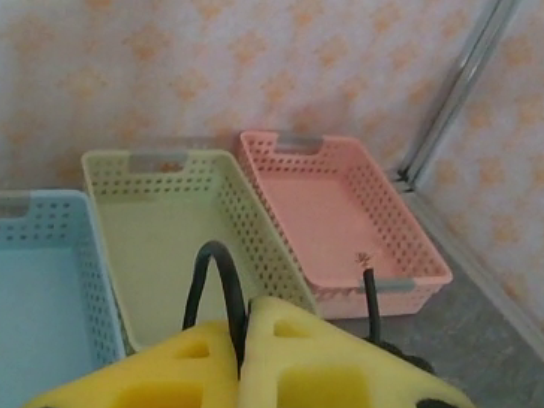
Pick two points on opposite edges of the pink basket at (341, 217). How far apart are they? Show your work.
Actual span ≈ 29.6 cm
Opposite edges: (301, 136), (397, 314)
Apparent span = √((397 − 301)² + (314 − 136)²) = 202 px
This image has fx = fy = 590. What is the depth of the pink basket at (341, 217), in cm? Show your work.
Depth = focal length × actual span / apparent span = 590 × 29.6 / 202 = 86.5 cm
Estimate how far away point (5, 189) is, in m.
0.763
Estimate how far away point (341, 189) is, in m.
0.953
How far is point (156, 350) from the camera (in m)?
0.078
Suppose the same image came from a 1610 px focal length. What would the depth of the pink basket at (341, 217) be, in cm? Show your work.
Depth = focal length × actual span / apparent span = 1610 × 29.6 / 202 = 235.9 cm
